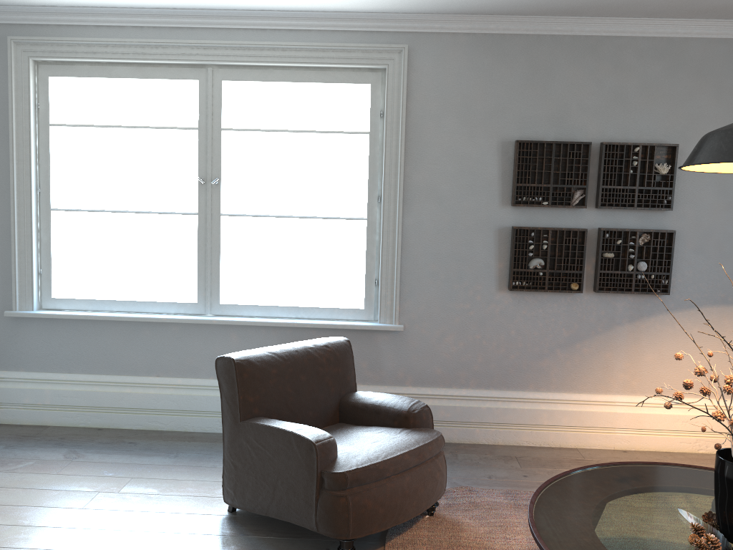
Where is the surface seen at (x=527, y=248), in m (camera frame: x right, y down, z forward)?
(1.03, -0.14, 4.05)

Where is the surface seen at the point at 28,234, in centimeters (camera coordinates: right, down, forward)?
(-224, -24, 422)

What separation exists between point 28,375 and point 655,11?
4.62 metres

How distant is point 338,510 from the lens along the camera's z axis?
2.59 metres

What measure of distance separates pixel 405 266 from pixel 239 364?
4.93 feet

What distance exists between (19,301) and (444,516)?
10.2ft

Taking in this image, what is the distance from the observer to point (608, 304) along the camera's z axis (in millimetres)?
4132

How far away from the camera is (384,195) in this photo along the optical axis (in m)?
4.11

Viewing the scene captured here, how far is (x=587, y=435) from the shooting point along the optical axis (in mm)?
4167

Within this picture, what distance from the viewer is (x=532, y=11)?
3.84m

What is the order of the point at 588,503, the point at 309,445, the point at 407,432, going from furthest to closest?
the point at 407,432
the point at 309,445
the point at 588,503

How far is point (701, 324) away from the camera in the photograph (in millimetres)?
4118

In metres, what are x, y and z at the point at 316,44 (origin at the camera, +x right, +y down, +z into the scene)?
(-0.32, -1.43, 4.01)

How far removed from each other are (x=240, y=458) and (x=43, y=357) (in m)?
2.09

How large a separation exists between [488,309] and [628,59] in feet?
5.92

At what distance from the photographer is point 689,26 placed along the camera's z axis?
392cm

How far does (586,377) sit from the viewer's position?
4.18 meters

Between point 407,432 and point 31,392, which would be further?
point 31,392

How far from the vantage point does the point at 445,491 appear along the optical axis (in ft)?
11.1

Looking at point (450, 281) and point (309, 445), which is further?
point (450, 281)

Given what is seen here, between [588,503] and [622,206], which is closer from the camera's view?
[588,503]

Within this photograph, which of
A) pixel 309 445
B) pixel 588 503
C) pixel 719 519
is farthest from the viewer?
pixel 309 445

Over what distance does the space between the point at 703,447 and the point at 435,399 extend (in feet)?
5.81
